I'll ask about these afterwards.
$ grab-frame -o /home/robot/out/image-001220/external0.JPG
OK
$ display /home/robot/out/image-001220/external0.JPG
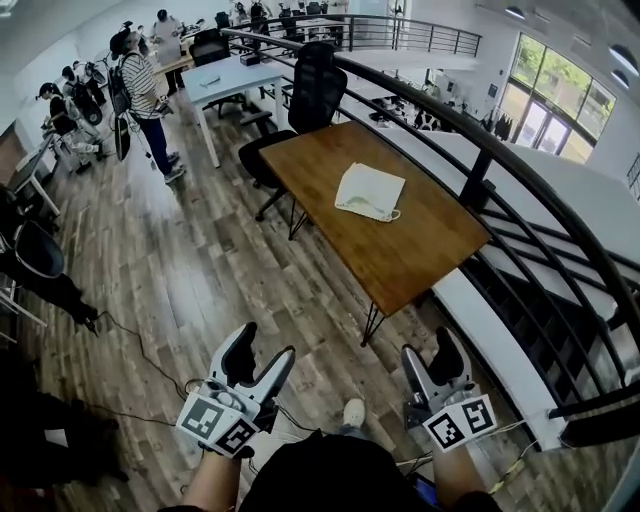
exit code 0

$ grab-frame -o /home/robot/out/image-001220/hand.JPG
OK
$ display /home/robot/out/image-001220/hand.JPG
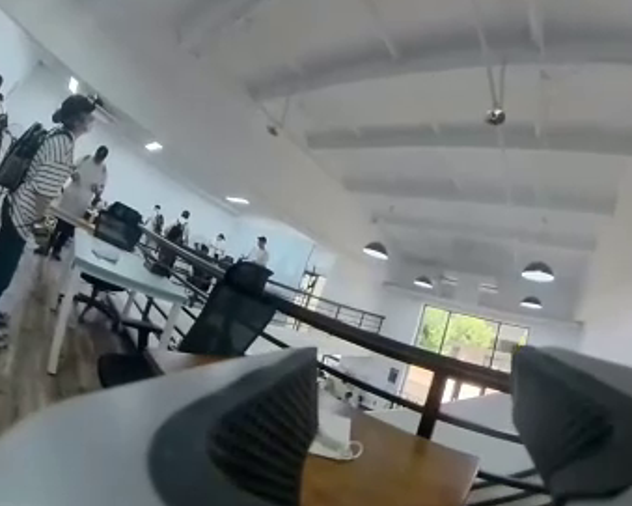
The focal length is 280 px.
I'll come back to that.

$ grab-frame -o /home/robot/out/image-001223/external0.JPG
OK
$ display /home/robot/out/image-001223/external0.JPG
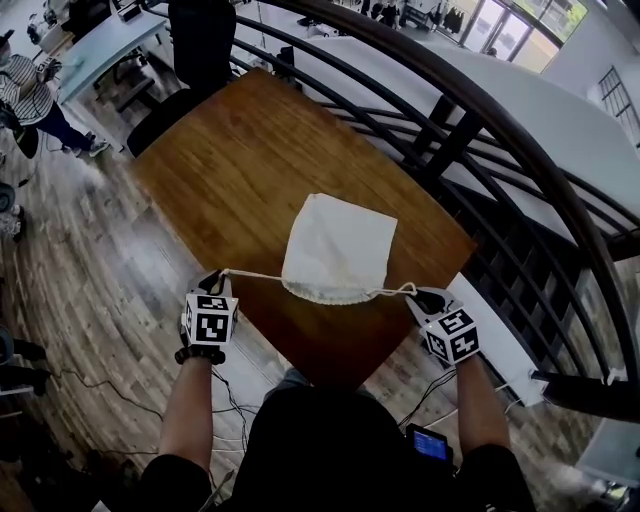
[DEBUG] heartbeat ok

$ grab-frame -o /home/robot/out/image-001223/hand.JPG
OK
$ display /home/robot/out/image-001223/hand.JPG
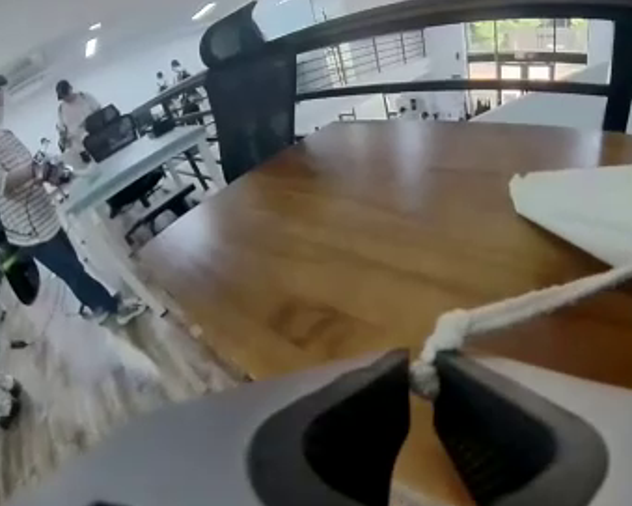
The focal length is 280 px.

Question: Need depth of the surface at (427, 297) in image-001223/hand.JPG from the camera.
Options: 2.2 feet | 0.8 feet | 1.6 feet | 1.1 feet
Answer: 0.8 feet

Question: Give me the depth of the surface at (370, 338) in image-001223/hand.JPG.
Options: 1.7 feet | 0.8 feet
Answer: 0.8 feet

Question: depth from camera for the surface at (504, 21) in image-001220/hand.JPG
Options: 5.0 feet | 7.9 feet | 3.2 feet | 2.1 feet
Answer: 5.0 feet

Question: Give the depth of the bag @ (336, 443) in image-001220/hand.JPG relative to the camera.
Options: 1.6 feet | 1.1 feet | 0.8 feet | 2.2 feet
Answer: 2.2 feet

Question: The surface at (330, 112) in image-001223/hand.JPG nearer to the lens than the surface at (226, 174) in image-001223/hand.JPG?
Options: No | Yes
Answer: No

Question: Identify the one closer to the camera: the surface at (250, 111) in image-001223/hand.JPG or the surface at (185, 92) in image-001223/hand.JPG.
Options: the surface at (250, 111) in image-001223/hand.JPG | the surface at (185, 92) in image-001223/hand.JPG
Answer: the surface at (250, 111) in image-001223/hand.JPG

